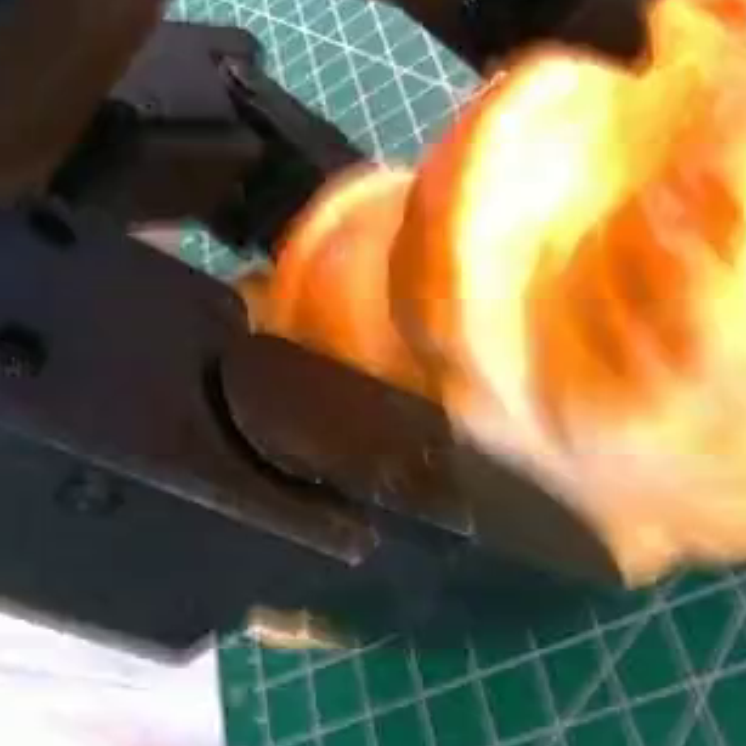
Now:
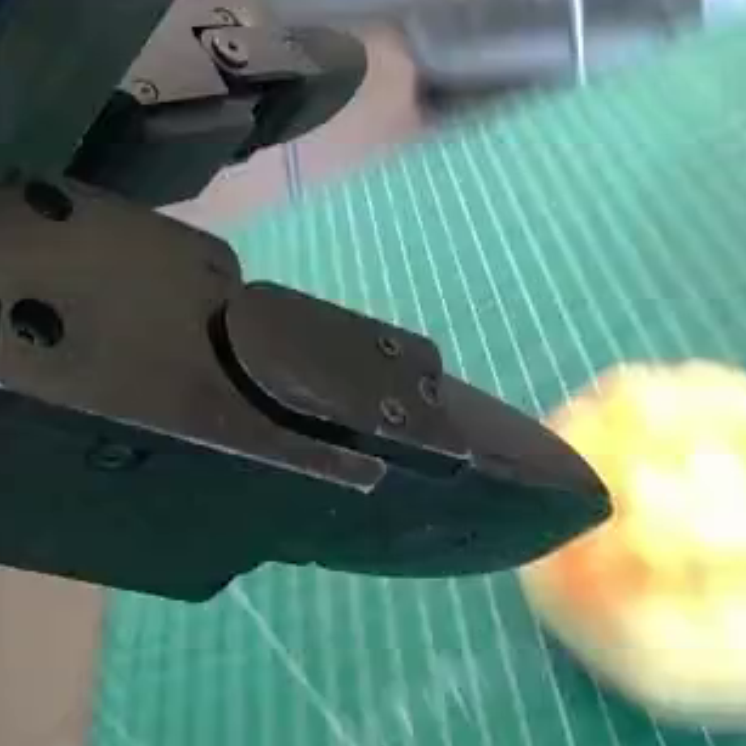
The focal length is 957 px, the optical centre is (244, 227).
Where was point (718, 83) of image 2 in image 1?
out of view
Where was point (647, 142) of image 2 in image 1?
out of view
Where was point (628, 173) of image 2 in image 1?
out of view
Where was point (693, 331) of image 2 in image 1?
out of view
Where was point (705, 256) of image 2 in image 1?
out of view
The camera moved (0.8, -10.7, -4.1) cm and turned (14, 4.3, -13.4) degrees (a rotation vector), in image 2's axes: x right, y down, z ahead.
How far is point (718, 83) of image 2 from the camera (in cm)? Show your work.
Same point in image 1: out of view, so can't triangulate
Depth ≈ 37.8 cm
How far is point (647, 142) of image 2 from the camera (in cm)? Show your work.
Same point in image 1: out of view, so can't triangulate
Depth ≈ 37.1 cm
